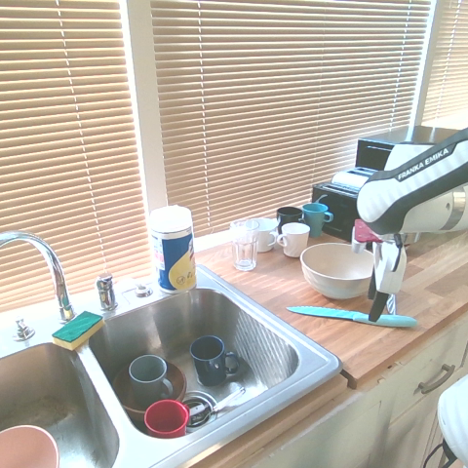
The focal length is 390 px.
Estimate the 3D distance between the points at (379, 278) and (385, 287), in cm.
1.8
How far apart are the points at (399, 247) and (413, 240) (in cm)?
6.2
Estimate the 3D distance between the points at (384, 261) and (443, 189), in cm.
22.1
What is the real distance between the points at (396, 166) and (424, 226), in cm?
13.2
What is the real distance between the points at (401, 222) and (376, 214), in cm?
3.6
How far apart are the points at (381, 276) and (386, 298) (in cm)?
8.1
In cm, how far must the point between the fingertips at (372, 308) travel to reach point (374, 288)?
4.8
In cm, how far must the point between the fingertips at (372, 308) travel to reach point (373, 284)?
5.4
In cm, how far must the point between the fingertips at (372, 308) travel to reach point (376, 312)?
5.7
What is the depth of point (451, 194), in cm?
57.3
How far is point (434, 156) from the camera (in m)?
0.485
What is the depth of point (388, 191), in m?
0.560
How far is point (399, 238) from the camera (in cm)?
69.3
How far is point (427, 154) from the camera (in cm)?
49.6
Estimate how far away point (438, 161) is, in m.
0.480
